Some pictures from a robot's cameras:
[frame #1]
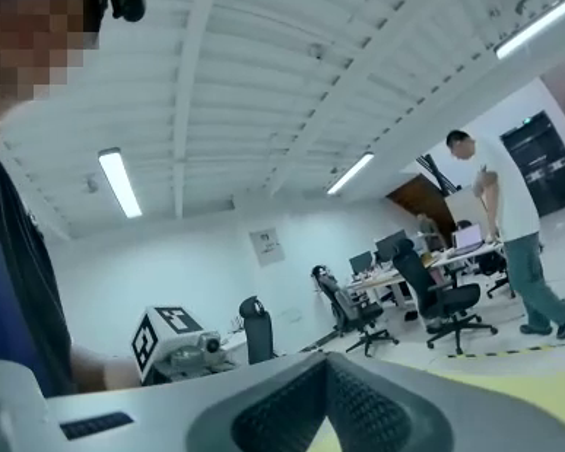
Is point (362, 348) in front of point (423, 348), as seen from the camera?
nope
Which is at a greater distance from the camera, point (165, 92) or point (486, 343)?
point (165, 92)
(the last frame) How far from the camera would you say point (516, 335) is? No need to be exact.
1.0 metres
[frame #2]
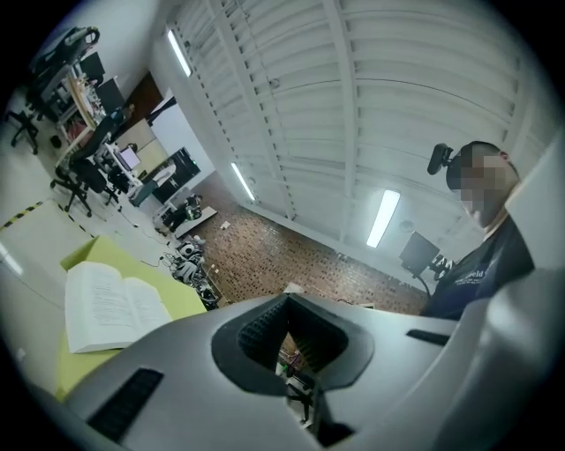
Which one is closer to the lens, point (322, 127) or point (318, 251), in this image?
point (322, 127)
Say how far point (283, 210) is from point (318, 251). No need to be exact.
1.7 metres
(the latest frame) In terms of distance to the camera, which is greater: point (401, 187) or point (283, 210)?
point (283, 210)
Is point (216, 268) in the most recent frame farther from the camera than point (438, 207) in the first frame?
nope
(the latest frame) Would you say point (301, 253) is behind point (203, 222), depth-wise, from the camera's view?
nope
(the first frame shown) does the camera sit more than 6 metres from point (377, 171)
nope
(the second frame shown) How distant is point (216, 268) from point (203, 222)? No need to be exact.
2.3 metres
